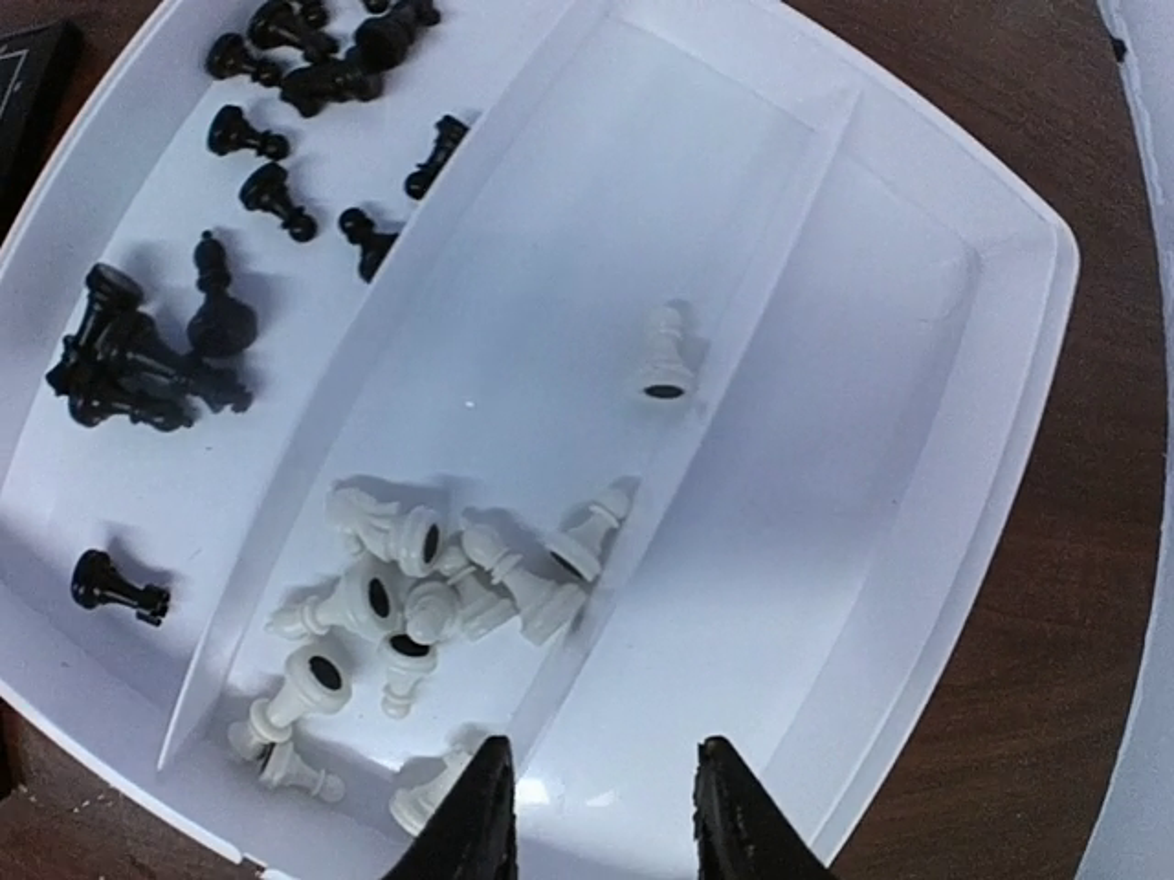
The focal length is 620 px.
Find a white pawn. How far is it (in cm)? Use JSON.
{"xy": [547, 604], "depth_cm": 14.6}
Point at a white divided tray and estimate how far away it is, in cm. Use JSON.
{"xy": [710, 160], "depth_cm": 17.3}
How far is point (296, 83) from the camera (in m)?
0.149
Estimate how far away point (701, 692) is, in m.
0.167
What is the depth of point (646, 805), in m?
0.164
